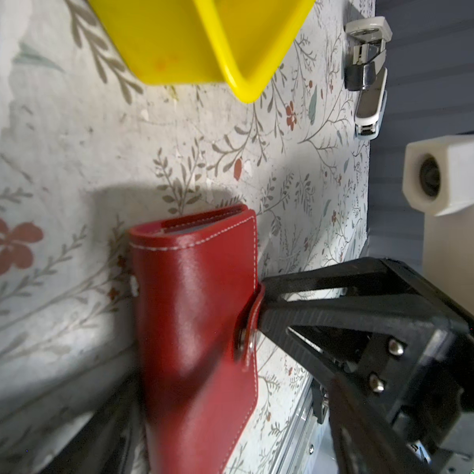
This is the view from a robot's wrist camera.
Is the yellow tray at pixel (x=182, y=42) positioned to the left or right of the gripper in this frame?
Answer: Left
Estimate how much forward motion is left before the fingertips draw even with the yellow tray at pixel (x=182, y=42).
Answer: 0.5 inches
